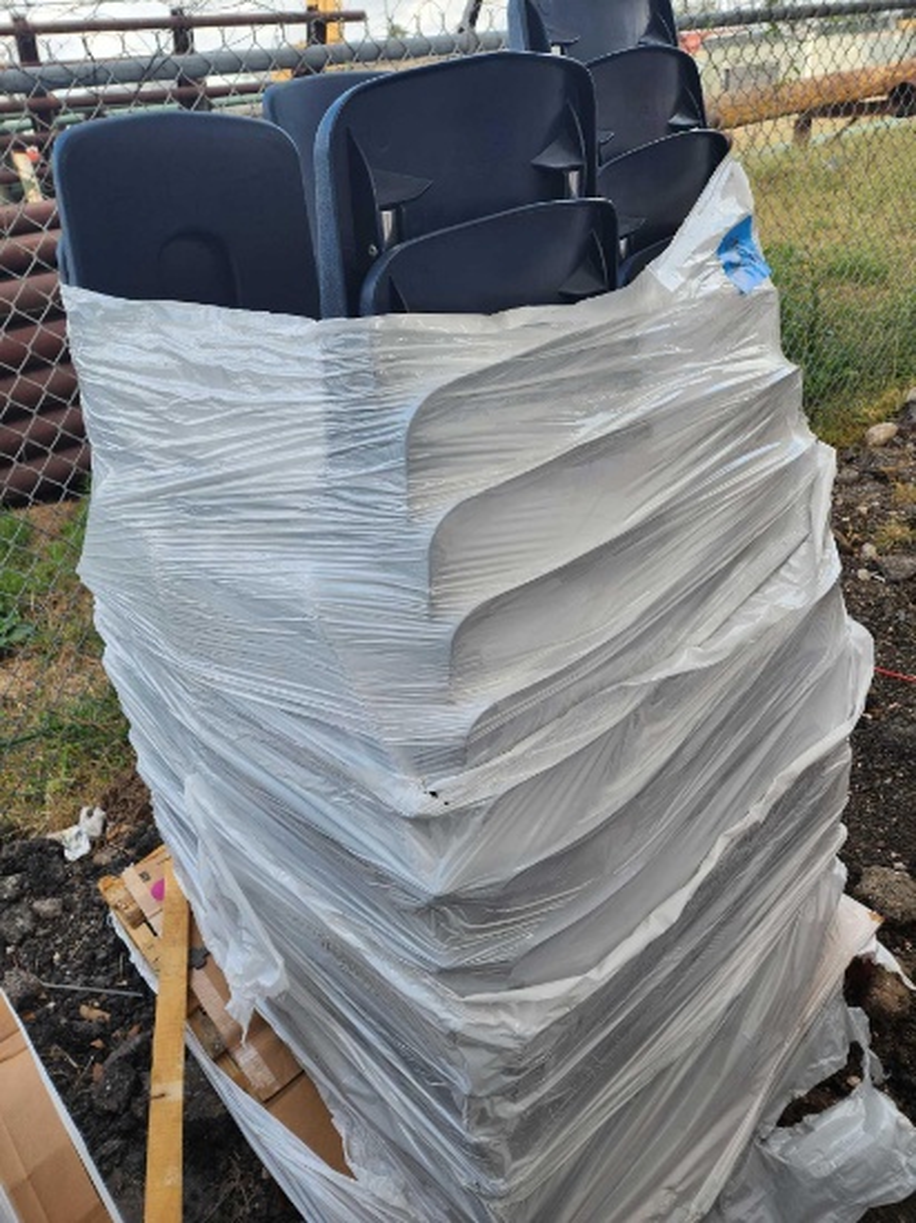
Lengthwise, the chair seat @ (445, 156) comes in at around 42 cm.
